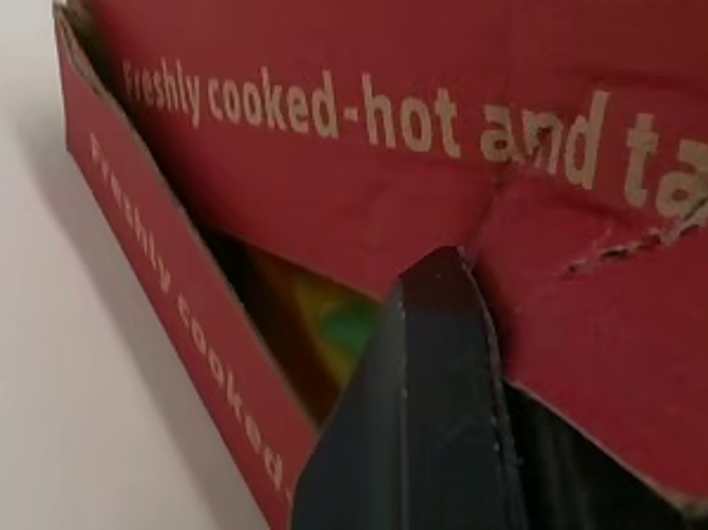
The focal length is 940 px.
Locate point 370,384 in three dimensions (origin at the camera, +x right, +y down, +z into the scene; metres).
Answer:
(0.001, 0.009, 0.073)

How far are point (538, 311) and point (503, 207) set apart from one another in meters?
0.017

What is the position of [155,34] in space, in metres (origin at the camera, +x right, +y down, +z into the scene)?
(-0.033, -0.038, 0.157)

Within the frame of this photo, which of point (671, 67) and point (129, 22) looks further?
point (129, 22)

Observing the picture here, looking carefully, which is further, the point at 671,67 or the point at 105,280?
the point at 105,280

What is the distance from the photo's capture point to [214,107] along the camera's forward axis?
14.3 centimetres

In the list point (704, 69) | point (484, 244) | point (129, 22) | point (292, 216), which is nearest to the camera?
point (704, 69)

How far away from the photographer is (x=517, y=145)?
0.280 ft

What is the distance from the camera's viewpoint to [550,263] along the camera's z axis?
0.076 m

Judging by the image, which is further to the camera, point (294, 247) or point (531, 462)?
point (294, 247)

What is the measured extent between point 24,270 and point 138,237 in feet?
0.107

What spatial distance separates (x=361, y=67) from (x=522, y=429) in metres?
0.051

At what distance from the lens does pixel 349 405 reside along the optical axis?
0.241 ft

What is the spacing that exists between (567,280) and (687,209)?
0.011 m

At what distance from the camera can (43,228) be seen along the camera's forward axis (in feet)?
0.675

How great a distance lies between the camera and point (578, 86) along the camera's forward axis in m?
0.075

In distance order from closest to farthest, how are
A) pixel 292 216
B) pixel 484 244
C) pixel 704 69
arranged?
pixel 704 69, pixel 484 244, pixel 292 216

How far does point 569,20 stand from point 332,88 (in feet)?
0.140

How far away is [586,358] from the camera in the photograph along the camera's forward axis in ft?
0.218

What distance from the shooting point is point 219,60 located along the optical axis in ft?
0.449

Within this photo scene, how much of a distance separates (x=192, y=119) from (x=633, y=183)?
0.095 m

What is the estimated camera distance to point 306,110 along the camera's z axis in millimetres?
119

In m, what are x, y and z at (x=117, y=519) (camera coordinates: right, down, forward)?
(-0.039, 0.042, 0.163)
